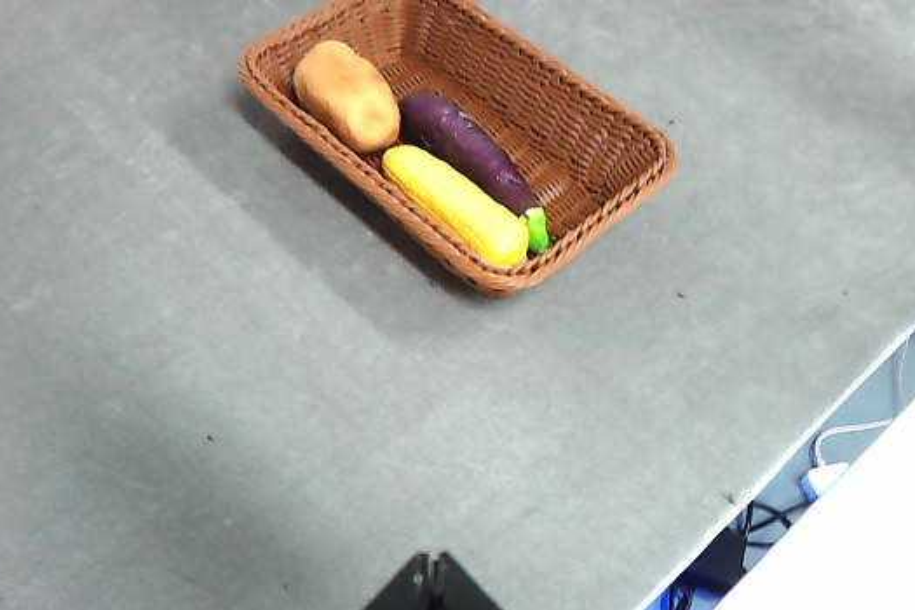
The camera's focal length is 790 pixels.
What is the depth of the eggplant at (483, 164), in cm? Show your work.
Physical size ~ 3.1 cm
Edge pixels: (470, 179), (500, 147)
Size in the image = sqrt((500 - 470)**2 + (179 - 147)**2) = 44 px
Distance from the camera = focal length * physical size / size in the image = 790 * 3.1 / 44 = 55.7 cm
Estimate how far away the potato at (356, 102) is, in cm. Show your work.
Physical size ~ 9.3 cm
Edge pixels: (303, 56), (397, 137)
Size in the image = sqrt((397 - 303)**2 + (137 - 56)**2) = 124 px
Distance from the camera = focal length * physical size / size in the image = 790 * 9.3 / 124 = 59.3 cm
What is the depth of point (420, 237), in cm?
51.7
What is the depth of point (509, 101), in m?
0.619
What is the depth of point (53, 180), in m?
0.587
